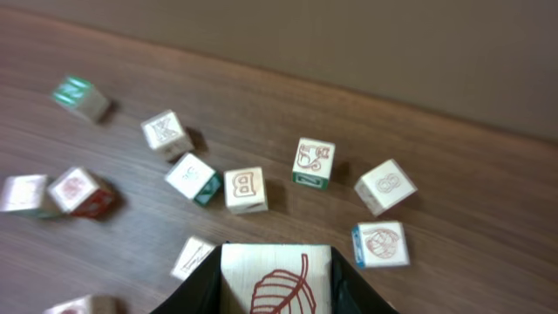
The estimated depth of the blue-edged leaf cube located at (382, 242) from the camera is 0.201 meters.
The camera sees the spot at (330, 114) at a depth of 0.279 meters.
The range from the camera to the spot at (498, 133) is 0.262 meters.
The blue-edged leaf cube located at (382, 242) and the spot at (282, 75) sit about 0.191 meters from each other.
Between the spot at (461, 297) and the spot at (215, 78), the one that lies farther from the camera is the spot at (215, 78).
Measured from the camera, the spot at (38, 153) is 0.282 meters away.
